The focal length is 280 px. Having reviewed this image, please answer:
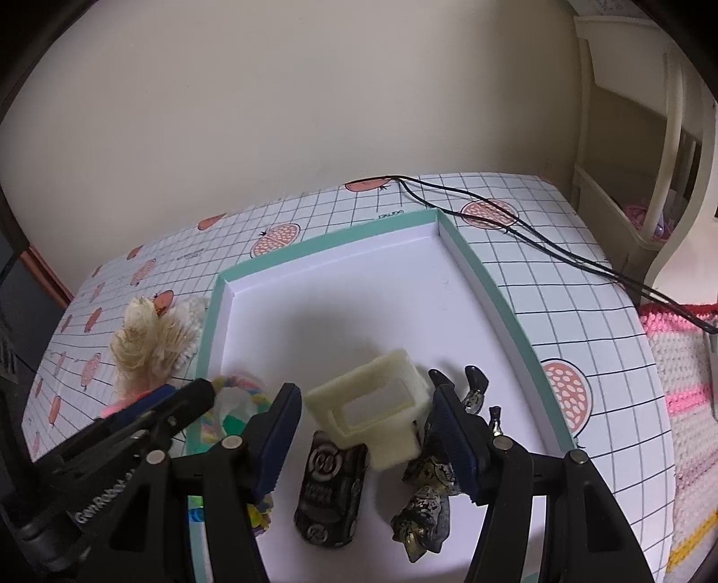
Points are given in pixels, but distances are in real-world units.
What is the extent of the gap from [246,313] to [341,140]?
304 mm

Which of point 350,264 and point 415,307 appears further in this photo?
point 350,264

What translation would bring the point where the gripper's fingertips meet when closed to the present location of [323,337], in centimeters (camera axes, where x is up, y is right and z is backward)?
(2.0, -3.2, -8.3)

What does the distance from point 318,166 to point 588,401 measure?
1.511 feet

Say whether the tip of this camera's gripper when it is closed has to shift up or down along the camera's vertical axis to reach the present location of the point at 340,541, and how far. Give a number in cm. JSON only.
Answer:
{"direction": "down", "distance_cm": 7.8}

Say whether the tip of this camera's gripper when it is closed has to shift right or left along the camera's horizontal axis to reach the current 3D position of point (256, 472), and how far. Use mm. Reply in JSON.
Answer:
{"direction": "left", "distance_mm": 33}

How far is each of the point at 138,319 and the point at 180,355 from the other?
2.27 inches

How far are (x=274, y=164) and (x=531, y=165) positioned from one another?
42.6 centimetres

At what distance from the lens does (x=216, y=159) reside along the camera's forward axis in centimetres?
38.8

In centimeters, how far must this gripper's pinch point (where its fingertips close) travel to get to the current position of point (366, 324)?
8.7

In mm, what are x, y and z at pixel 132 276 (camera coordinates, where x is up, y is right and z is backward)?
(80, -466, -407)

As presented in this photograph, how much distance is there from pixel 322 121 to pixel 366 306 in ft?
1.047

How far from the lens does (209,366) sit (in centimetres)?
19.9

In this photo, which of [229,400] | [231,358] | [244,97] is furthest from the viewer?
[244,97]

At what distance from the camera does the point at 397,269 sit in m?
0.238

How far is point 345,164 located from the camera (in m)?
0.394

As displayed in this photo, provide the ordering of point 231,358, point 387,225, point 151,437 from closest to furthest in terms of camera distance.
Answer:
point 151,437 < point 231,358 < point 387,225

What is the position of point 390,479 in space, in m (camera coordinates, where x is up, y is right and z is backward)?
(-0.094, 0.015, -0.138)

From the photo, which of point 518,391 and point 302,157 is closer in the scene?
point 518,391

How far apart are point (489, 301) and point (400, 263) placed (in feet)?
0.297

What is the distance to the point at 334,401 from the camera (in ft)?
0.381

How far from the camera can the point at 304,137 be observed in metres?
0.362

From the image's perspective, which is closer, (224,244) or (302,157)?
(224,244)

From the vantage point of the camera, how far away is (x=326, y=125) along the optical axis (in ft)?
1.133

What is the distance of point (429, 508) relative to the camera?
0.329 ft

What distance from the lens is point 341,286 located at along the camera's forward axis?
241 mm

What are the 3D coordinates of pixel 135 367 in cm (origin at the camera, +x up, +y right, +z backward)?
(-4.9, -21.6, -19.1)
